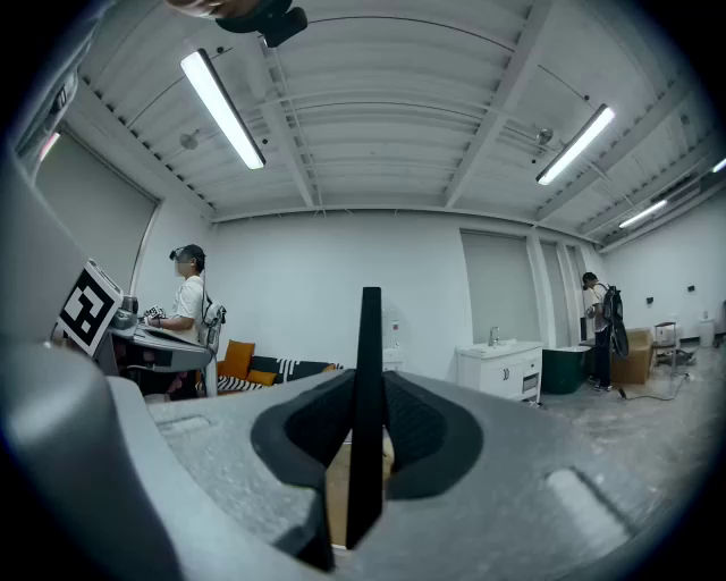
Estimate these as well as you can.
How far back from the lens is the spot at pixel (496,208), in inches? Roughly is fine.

88 inches

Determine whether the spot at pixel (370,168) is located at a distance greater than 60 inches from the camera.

yes

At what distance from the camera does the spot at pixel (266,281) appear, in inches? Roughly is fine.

89 inches

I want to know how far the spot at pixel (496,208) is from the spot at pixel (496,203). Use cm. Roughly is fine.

9 centimeters

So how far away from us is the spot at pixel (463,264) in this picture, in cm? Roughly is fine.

227 centimeters

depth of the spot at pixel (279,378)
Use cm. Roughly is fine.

183 centimeters

